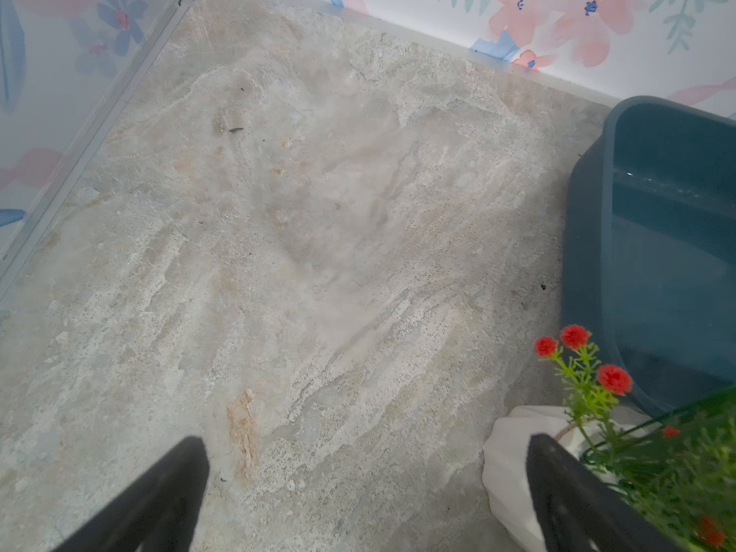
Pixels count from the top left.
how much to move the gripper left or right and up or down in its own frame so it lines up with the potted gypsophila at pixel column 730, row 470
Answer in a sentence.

It's 12.2 centimetres to the right and 2.0 centimetres down in the gripper's frame.

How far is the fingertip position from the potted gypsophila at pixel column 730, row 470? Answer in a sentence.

The potted gypsophila at pixel column 730, row 470 is 12.4 centimetres away.

